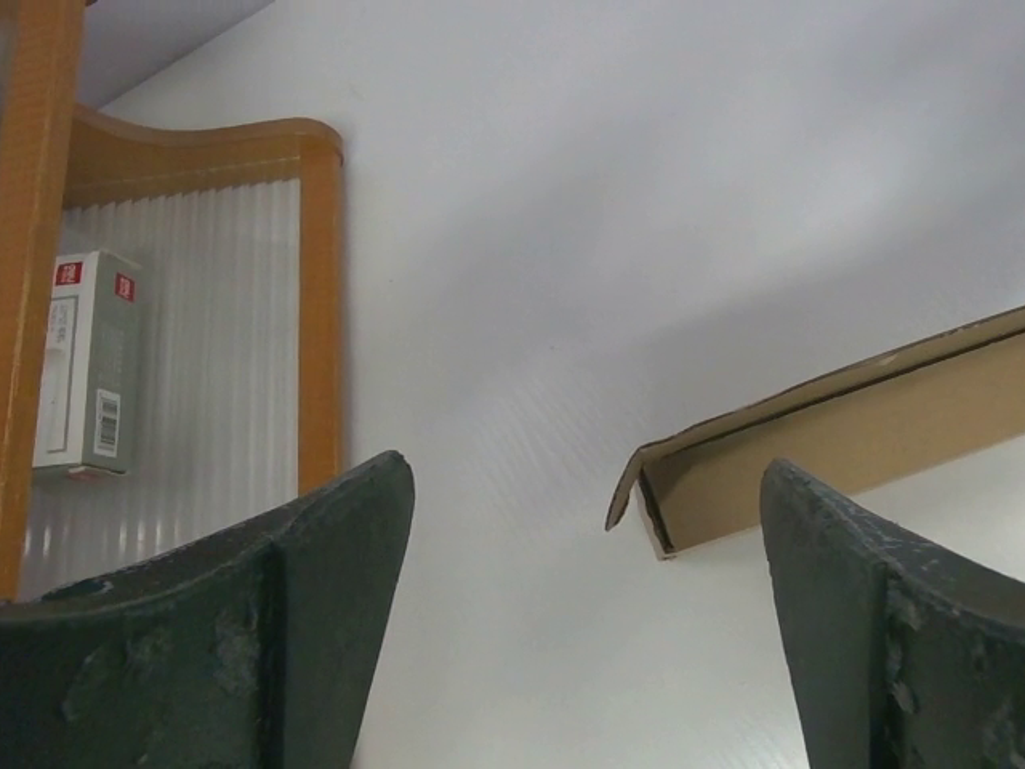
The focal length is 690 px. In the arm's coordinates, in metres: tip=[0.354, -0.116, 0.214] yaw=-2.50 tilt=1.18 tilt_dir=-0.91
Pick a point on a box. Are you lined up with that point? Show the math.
Box: at (931, 401)
Where the gripper would land if it went straight down: (625, 543)
Error right in the picture: about 0.104 m
Error up in the picture: about 0.034 m
Picture right, in the arm's axes = (cos(yaw), sin(yaw)) = (cos(-2.50), sin(-2.50)) = (-0.801, -0.598)
Picture up, in the arm's axes = (-sin(yaw), cos(yaw)) = (0.598, -0.801)
Move = error right * picture right + error up * picture up = 0.104 * (-0.801, -0.598) + 0.034 * (0.598, -0.801) = (-0.063, -0.089) m
Goal = tip + move = (0.354, -0.116) + (-0.063, -0.089) = (0.291, -0.205) m
Distance to move = sqrt((-0.063)^2 + (-0.089)^2) = 0.109 m
Lined up (within 0.02 m)? 0.109 >= 0.02, so no
